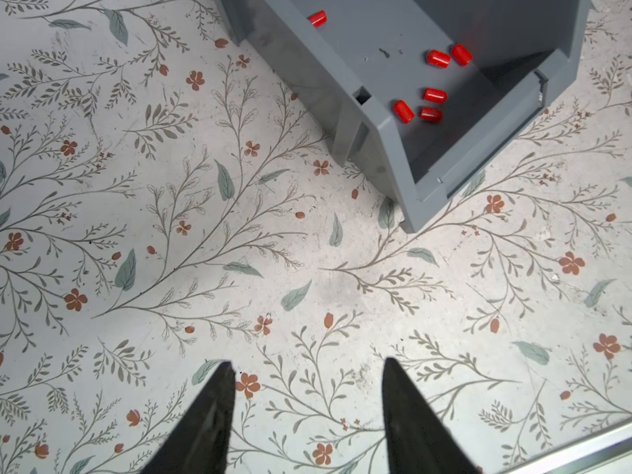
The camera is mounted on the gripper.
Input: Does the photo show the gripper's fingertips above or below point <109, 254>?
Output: In the photo, the gripper's fingertips are below point <109, 254>.
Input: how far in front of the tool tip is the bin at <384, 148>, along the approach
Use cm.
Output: It's 8.6 cm.
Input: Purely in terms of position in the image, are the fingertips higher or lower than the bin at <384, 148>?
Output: In the image, the fingertips appear lower than the bin at <384, 148>.
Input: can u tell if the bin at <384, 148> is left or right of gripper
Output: Confirmed: right.
